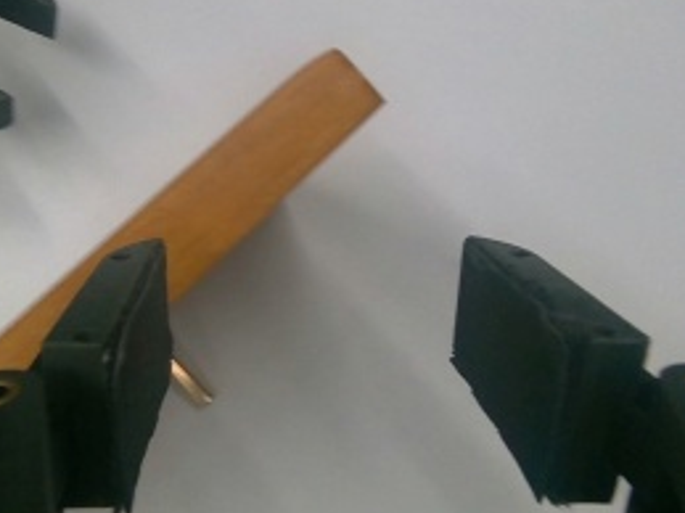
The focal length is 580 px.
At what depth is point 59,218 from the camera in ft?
0.80

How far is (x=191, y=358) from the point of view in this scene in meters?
0.22

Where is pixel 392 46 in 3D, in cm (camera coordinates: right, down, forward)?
(2.3, -10.2, 28.0)

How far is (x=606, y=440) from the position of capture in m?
0.08

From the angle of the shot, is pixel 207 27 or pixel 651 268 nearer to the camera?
pixel 651 268

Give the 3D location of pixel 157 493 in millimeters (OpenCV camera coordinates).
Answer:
(-68, 87, 204)

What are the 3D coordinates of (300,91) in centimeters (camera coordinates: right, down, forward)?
(-1.0, -3.9, 13.5)

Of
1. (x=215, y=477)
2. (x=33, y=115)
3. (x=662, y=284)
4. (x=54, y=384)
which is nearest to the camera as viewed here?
(x=54, y=384)

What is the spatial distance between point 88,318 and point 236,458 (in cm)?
15.5

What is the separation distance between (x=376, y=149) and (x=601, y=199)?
94 millimetres

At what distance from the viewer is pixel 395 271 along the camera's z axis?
0.781 feet

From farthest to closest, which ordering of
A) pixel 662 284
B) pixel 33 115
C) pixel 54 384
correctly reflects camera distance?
1. pixel 33 115
2. pixel 662 284
3. pixel 54 384

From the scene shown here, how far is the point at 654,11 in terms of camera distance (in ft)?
0.95

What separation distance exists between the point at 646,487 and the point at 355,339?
0.522ft

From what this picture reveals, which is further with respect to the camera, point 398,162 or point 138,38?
point 138,38

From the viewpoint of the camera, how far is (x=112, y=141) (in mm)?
258

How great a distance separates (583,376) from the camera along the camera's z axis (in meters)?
0.07

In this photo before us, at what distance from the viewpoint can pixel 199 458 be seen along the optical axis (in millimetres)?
209

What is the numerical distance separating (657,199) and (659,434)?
0.21m

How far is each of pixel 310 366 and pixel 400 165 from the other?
96mm

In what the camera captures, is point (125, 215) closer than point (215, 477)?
No

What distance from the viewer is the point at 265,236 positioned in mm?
242

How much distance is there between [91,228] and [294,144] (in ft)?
0.49
